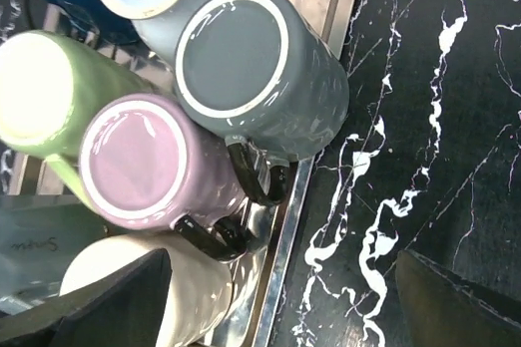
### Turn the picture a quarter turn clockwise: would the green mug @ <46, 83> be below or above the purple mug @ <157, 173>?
above

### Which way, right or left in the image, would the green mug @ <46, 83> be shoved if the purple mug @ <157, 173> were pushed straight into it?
left

